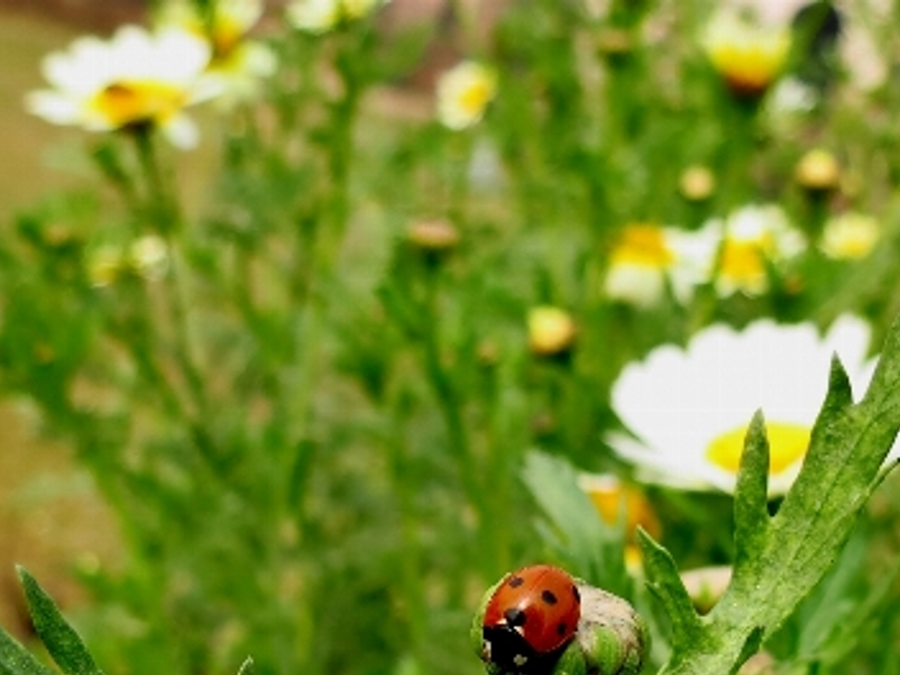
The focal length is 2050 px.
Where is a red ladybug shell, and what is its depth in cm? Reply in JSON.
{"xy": [535, 607], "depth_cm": 12.4}
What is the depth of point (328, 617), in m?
0.34
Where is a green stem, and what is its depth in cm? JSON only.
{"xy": [175, 269], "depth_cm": 30.1}
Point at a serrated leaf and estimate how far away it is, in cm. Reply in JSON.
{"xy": [763, 571], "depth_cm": 13.2}
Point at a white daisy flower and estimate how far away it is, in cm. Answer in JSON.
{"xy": [727, 397], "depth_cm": 20.7}
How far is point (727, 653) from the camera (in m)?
0.13
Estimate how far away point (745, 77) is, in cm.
27.2
